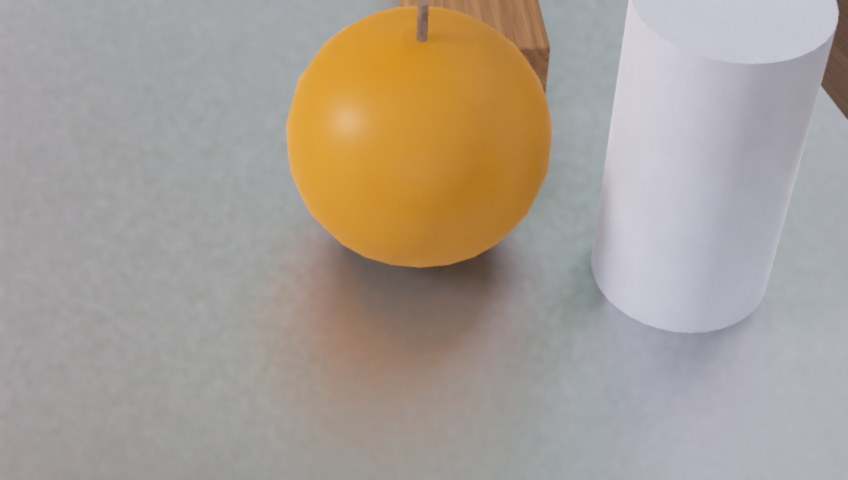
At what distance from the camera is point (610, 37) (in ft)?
1.446

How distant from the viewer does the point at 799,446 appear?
33.5 centimetres

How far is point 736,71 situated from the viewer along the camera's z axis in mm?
303

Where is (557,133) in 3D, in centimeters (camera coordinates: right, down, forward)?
(3.7, -2.9, 40.9)

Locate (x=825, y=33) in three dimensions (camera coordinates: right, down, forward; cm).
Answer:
(8.3, -4.3, 30.9)

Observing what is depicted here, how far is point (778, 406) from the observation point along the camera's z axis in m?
0.343

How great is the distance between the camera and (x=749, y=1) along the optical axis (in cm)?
31.6

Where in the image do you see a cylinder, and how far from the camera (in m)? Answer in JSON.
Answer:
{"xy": [705, 154], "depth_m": 0.319}

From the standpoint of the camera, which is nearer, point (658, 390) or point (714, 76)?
point (714, 76)

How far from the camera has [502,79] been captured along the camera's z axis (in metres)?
0.340

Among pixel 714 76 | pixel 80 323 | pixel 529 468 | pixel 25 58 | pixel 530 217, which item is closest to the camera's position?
pixel 714 76

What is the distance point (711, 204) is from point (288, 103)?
0.449ft

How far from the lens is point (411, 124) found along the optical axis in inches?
13.01

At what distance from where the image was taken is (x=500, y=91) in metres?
0.338

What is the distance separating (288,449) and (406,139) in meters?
0.073

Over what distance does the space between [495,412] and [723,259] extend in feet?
0.206

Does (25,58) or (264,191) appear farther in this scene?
(25,58)

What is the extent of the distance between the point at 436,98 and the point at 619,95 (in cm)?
4.1
